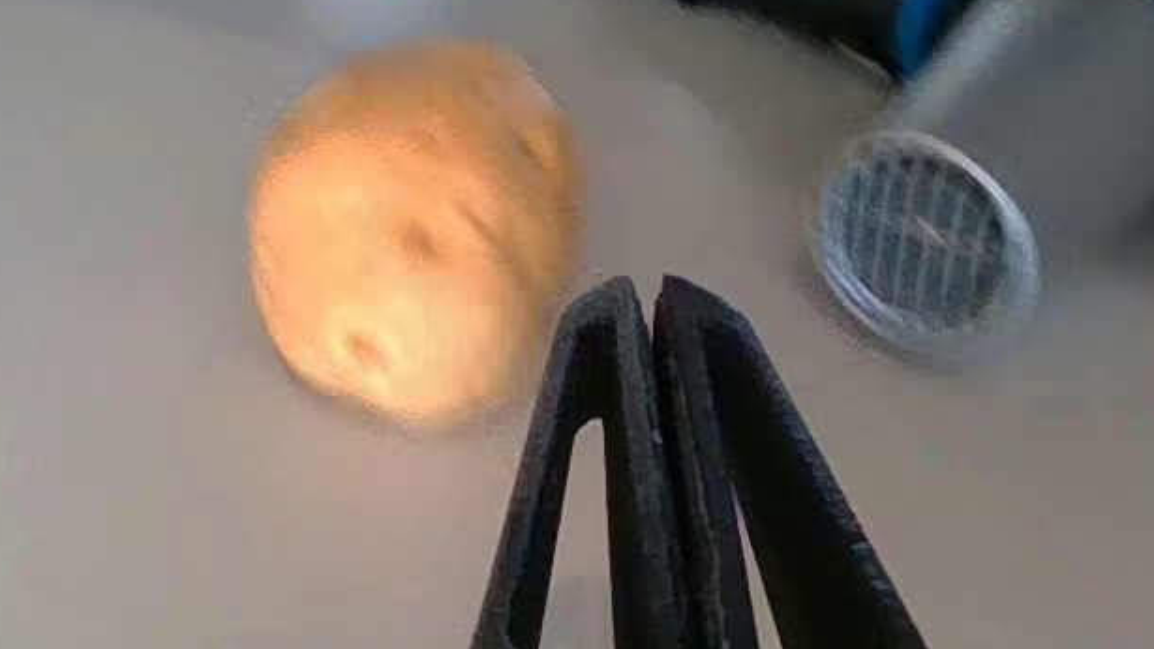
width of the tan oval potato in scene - 62mm
